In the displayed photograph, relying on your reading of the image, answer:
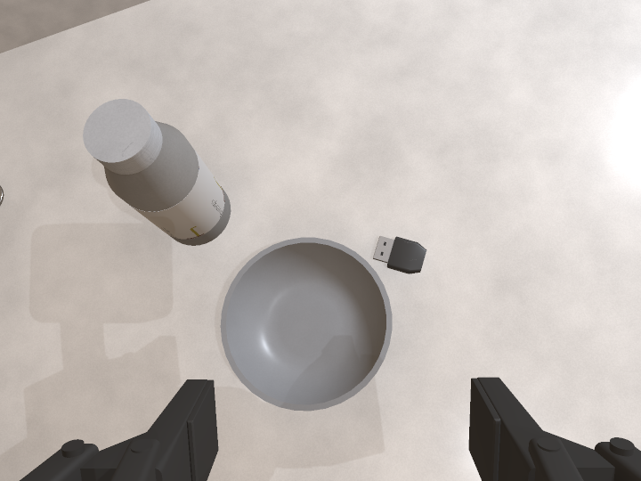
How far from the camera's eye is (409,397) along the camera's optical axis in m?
0.289

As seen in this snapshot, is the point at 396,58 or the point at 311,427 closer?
the point at 311,427

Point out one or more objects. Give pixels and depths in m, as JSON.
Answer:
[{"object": "bottle", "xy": [157, 172], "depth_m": 0.240}, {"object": "bowl", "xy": [306, 323], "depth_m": 0.300}, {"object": "plug", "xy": [401, 254], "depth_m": 0.303}]

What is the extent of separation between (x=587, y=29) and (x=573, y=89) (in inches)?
1.76

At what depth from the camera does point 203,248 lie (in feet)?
1.058

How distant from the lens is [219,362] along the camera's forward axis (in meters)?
0.303

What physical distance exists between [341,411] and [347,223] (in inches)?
4.26

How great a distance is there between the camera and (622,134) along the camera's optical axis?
12.54 inches

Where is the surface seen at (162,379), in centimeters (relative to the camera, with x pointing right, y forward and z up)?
(-9.1, 30.3, -8.0)

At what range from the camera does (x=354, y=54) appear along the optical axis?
0.350m

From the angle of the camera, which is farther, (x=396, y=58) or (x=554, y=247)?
(x=396, y=58)

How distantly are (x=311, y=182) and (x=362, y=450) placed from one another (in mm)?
158

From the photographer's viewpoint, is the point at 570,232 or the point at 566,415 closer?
the point at 566,415

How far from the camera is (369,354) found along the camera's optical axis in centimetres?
28.1

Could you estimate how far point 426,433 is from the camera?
0.928ft

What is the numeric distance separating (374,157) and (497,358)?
0.454 ft

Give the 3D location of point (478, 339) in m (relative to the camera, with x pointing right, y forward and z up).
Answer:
(0.088, 0.294, -0.055)

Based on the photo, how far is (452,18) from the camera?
1.151 ft
